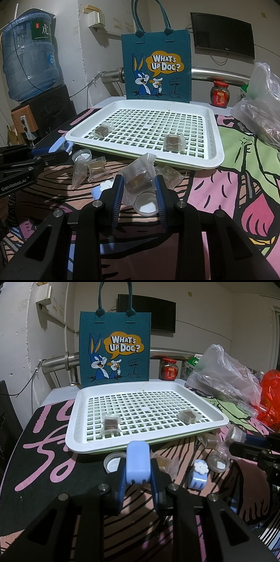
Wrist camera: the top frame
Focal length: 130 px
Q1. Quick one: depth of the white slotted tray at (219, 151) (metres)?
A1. The camera is 0.181 metres from the white slotted tray at (219, 151).

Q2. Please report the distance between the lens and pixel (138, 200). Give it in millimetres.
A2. I'd say 164 millimetres.

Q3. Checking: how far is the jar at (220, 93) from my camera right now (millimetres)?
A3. About 416 millimetres.

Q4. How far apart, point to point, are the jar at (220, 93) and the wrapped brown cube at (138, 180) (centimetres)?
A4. Close to 47.9 centimetres.

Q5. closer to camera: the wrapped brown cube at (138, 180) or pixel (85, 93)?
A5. The wrapped brown cube at (138, 180) sits closer.

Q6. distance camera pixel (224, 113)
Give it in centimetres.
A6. Somewhere near 39.9 centimetres.

